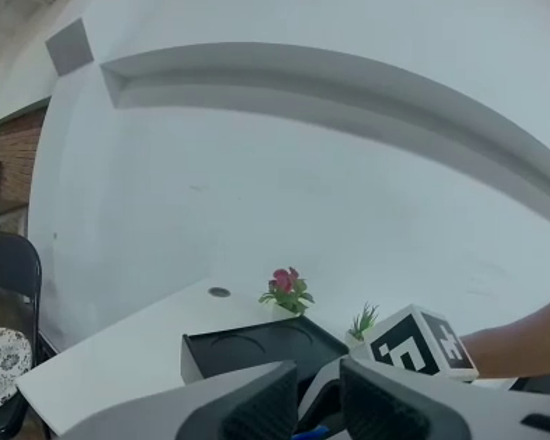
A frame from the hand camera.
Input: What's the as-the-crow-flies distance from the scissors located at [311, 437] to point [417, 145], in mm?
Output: About 763 mm.
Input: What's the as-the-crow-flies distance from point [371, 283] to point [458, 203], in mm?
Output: About 397 mm.
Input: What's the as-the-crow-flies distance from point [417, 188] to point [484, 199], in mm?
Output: About 259 mm.
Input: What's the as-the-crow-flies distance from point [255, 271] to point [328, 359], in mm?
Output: About 446 mm.
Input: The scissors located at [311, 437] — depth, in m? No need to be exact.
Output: I'd say 0.15 m.
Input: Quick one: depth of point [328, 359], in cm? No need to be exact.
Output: I'd estimate 28 cm.
